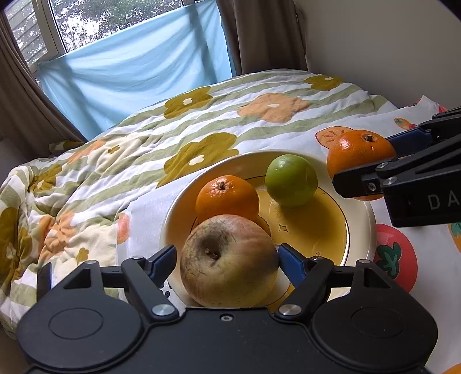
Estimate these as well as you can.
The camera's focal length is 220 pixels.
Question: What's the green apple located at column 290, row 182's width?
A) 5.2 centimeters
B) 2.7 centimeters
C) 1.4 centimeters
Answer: A) 5.2 centimeters

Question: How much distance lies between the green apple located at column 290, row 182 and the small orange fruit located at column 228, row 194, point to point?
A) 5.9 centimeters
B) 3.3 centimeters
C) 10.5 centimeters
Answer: A) 5.9 centimeters

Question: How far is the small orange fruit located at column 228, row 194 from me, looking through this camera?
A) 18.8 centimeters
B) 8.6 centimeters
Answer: A) 18.8 centimeters

